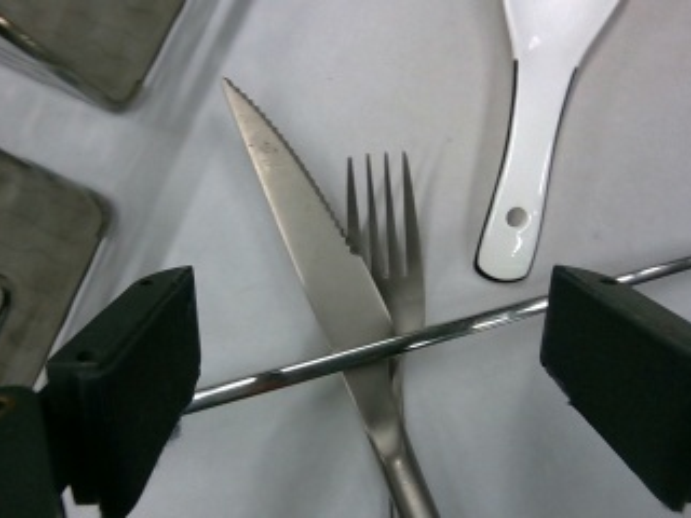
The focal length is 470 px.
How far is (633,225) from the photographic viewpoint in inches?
5.95

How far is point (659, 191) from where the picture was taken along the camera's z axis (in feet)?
0.497

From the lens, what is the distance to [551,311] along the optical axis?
96mm

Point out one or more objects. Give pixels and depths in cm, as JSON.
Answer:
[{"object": "thin chopstick", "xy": [439, 329], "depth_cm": 14.6}, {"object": "knife", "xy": [314, 232], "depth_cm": 14.6}, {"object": "fork", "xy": [391, 244], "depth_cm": 15.8}, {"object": "spoon", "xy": [530, 119], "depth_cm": 15.0}]

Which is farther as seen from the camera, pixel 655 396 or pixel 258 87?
pixel 258 87

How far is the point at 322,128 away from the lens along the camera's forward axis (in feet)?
0.542

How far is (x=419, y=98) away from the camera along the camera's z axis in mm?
163

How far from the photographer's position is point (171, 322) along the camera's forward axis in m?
0.083

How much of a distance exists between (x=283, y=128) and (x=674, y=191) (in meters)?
0.130

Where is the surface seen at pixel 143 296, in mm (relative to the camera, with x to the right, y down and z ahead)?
(-36, 7, 83)

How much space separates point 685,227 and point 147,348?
0.525 feet

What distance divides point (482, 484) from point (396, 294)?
0.065 metres

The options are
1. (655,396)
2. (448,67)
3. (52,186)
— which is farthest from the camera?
(448,67)

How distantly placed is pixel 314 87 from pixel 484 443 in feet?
0.436

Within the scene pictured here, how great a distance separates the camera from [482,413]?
14.9cm

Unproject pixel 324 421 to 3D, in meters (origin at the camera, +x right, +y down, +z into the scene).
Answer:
(-0.007, 0.054, 0.154)

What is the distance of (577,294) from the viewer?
0.088m

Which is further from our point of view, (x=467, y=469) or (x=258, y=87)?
(x=258, y=87)
